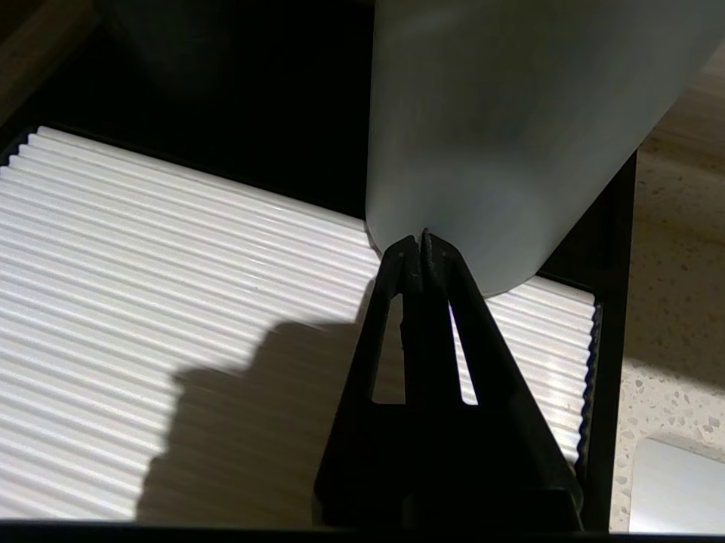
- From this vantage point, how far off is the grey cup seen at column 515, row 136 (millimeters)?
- I'd estimate 95 mm.
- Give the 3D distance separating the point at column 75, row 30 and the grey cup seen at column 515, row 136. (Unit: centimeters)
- Estimated: 23.9 cm.
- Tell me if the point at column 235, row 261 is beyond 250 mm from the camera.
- no
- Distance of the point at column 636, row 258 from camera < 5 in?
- no
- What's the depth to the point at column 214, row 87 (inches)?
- The point at column 214, row 87 sits about 6.6 in away.
